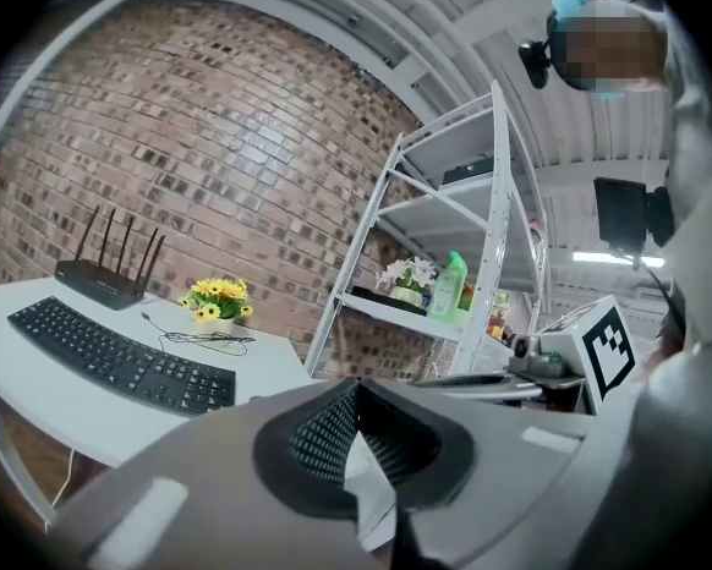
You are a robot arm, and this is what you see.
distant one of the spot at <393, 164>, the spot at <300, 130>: the spot at <393, 164>
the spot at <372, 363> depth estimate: 100.0 cm
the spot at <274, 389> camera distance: 35.5 cm
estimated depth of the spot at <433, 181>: 101.0 cm
